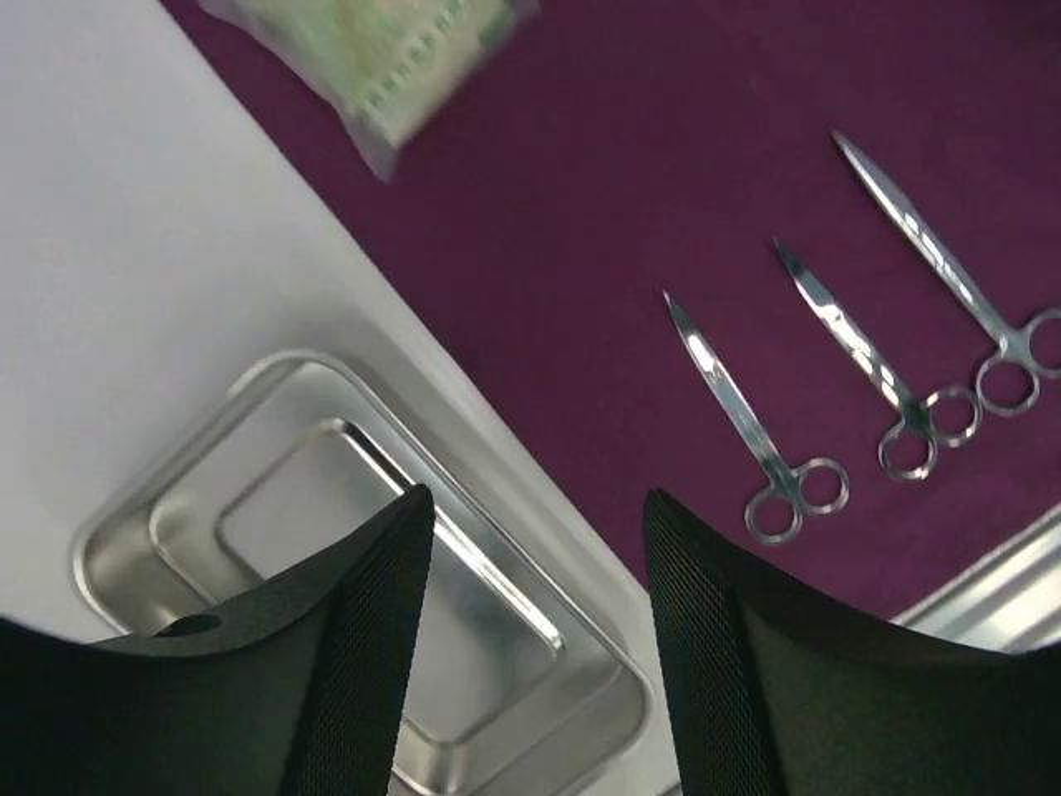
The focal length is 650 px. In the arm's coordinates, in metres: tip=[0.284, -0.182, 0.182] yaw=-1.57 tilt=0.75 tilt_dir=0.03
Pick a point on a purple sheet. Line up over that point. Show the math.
Purple sheet: at (624, 158)
Where the gripper would land: (546, 408)
Error right in the image ≈ 0.033 m
Error up in the image ≈ 0.112 m
Image right, in the arm's axes = (cos(yaw), sin(yaw)) = (cos(-1.57), sin(-1.57)) = (0.001, -1.000)
Image up, in the arm's axes = (-sin(yaw), cos(yaw)) = (1.000, 0.001)
Move = error right × image right + error up × image up = 0.033 × (0.001, -1.000) + 0.112 × (1.000, 0.001) = (0.112, -0.033) m
Goal = tip + move = (0.284, -0.182) + (0.112, -0.033) = (0.396, -0.215) m
Length of the move = √(0.112² + (-0.033)²) = 0.117 m
Lined up before moving (within 0.02 m)? 0.117 ≥ 0.02, so no
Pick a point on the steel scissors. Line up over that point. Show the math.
Steel scissors: at (915, 413)
Where the gripper would land: (546, 408)
Error right in the image ≈ 0.176 m
Error up in the image ≈ 0.000 m
Image right, in the arm's axes = (cos(yaw), sin(yaw)) = (cos(-1.57), sin(-1.57)) = (0.001, -1.000)
Image up, in the arm's axes = (-sin(yaw), cos(yaw)) = (1.000, 0.001)
Move = error right × image right + error up × image up = 0.176 × (0.001, -1.000) + 0.000 × (1.000, 0.001) = (0.000, -0.176) m
Goal = tip + move = (0.284, -0.182) + (0.000, -0.176) = (0.284, -0.358) m
Length of the move = √(0.000² + (-0.176)²) = 0.176 m
Lined up before moving (within 0.02 m)? 0.176 ≥ 0.02, so no
